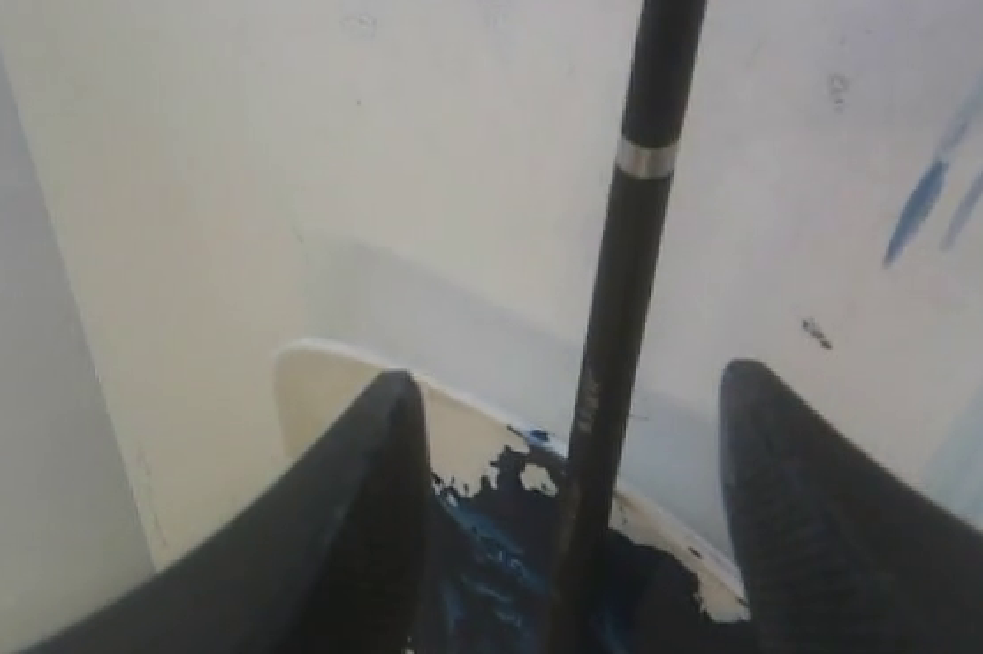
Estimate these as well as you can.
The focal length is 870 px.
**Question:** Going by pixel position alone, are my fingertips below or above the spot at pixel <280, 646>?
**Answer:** The fingertips appear above the spot at pixel <280, 646> in the image.

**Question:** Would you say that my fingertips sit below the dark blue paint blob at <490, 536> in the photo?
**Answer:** No.

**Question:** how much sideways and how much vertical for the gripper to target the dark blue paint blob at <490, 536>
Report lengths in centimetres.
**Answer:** I'd say 1.9cm to the left and 11.3cm down.

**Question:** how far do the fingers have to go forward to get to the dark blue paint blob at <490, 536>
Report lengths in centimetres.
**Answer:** Estimated 11.3cm.

